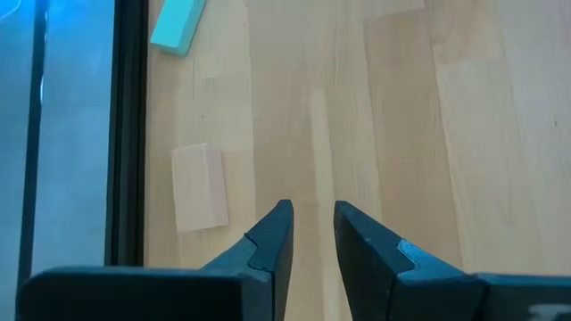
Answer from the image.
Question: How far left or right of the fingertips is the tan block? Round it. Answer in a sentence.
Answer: My estimate is 3 inches left.

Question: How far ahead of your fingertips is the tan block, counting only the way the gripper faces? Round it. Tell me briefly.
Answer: Around 3 inches forward.

